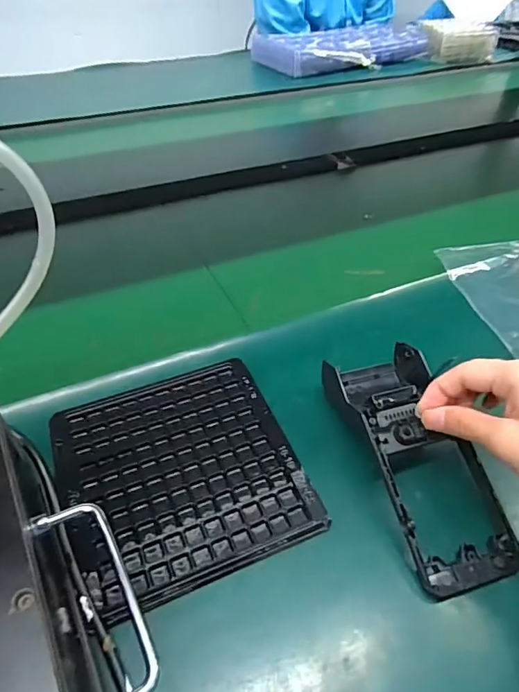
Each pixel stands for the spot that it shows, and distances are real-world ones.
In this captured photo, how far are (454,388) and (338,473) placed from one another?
0.104 meters

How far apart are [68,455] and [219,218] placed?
48.7 cm

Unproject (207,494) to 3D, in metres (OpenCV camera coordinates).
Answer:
(-0.037, 0.105, 0.336)

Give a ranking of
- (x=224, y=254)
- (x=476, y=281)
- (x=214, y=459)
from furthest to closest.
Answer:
(x=224, y=254)
(x=476, y=281)
(x=214, y=459)

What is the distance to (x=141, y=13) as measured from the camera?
2.236 meters

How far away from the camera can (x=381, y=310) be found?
48.0cm

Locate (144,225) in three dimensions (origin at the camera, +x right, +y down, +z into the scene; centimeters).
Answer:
(-16.8, -17.6, 69.5)

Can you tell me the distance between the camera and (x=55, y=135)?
857 mm

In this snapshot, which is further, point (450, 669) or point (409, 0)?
point (409, 0)

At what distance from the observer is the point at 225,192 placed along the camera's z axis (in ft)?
2.389

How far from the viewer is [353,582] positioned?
1.018 feet

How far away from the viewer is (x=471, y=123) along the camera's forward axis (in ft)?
4.507

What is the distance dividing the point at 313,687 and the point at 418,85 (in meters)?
1.392

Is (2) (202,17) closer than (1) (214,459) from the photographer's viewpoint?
No

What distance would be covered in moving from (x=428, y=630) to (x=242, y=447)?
167 millimetres

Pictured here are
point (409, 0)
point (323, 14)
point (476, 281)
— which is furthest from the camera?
point (409, 0)

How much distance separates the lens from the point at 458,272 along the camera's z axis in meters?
0.522

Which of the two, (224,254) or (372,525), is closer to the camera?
(372,525)

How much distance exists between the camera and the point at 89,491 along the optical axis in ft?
1.084

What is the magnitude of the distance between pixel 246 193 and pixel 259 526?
551 millimetres

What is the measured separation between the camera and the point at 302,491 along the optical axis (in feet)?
1.097

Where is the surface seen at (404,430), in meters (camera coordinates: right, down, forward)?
(0.104, 0.061, 0.341)

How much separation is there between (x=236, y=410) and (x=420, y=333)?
20.2 centimetres
